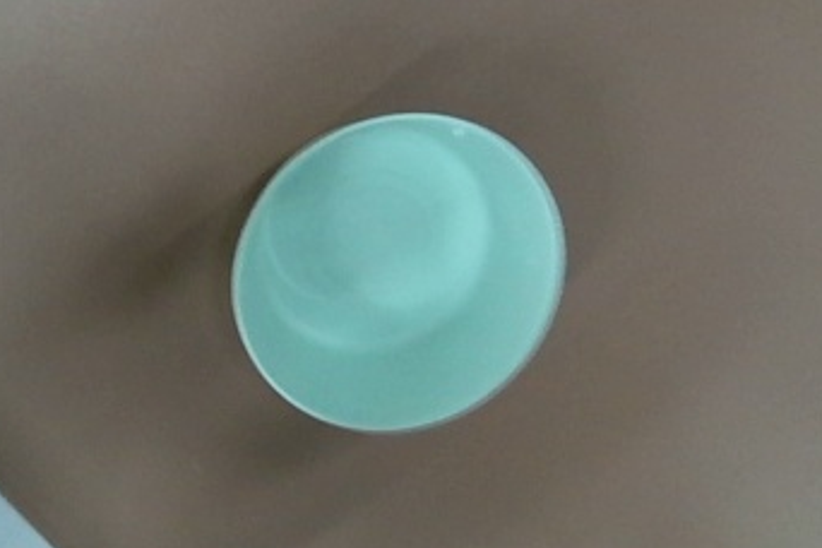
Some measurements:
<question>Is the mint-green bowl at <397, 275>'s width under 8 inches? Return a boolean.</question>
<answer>true</answer>
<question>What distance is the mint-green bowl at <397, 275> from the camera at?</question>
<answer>36.9 centimeters</answer>
